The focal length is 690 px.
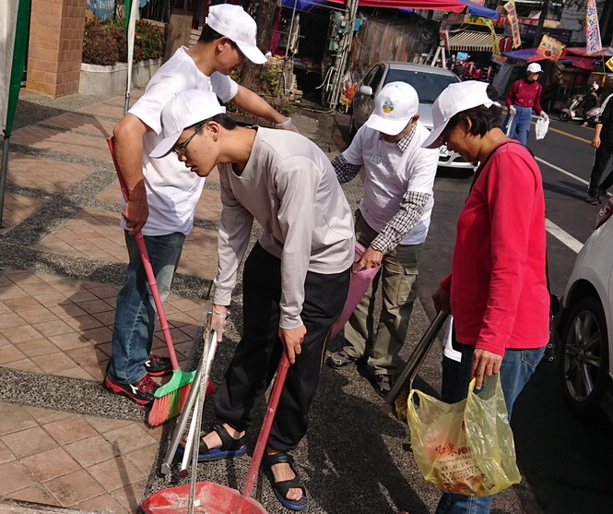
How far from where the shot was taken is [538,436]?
13.4ft

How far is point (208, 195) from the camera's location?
25.7 feet

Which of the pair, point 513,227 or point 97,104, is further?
point 97,104

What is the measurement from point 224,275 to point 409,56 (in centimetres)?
1867

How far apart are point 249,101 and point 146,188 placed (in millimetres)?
959

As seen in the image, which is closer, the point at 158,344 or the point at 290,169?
the point at 290,169

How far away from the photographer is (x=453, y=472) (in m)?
2.48

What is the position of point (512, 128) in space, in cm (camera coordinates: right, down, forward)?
(407, -253, 1362)

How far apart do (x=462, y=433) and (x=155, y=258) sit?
1.67 m

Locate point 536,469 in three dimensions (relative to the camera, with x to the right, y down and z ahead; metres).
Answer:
(1.24, 1.15, 3.73)

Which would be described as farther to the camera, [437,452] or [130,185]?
[130,185]

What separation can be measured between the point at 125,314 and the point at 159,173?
27.9 inches

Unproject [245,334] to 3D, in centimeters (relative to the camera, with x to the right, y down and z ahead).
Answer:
(-28, 35, 313)

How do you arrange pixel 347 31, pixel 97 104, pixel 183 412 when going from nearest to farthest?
pixel 183 412
pixel 97 104
pixel 347 31

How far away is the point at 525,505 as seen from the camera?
340cm

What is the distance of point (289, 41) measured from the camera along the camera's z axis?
1888 cm

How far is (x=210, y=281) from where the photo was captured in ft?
17.4

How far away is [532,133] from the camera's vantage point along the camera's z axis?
20547 millimetres

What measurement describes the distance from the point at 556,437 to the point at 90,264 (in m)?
3.38

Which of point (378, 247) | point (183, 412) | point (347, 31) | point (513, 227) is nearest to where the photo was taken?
point (513, 227)

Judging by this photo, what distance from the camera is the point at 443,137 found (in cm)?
265

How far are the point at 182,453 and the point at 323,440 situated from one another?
80 centimetres

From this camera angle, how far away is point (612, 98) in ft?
34.6
